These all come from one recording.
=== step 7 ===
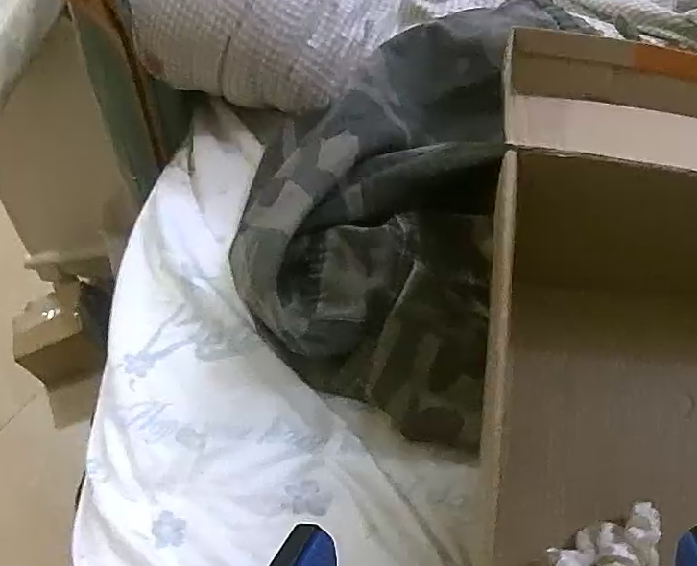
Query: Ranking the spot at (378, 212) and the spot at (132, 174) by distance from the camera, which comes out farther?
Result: The spot at (132, 174).
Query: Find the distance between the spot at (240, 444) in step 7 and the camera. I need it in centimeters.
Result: Around 29.8 centimetres.
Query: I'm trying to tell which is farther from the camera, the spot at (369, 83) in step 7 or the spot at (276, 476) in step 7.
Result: The spot at (369, 83) in step 7.
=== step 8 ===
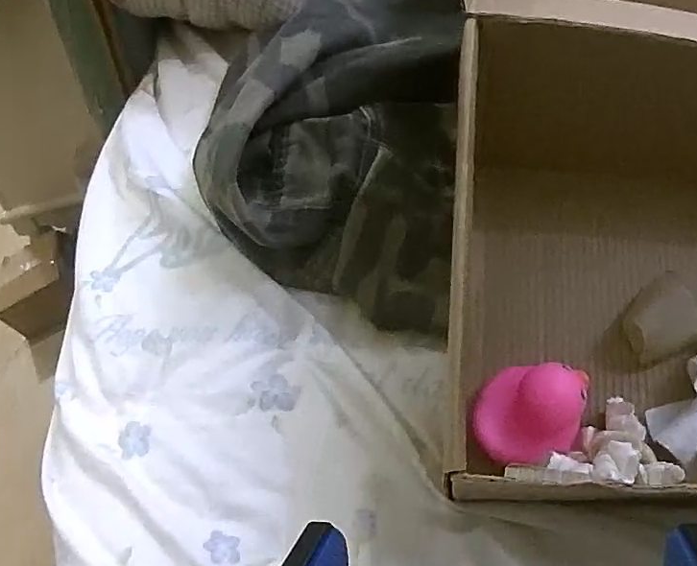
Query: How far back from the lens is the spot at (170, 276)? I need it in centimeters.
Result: Around 32.8 centimetres.
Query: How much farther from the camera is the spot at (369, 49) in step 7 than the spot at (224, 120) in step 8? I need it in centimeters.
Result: 14.4 centimetres.
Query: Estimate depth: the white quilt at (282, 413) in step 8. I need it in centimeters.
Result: Around 26.4 centimetres.
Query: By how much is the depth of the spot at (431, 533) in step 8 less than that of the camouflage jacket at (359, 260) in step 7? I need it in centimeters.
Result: 9.5 centimetres.
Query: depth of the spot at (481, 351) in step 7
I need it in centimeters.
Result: Around 29.2 centimetres.
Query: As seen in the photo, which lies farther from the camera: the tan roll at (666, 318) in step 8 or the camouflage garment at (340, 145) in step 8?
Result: The camouflage garment.
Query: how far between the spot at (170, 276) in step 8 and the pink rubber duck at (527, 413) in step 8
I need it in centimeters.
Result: Around 21.2 centimetres.
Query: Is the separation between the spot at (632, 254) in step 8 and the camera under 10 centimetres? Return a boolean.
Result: False
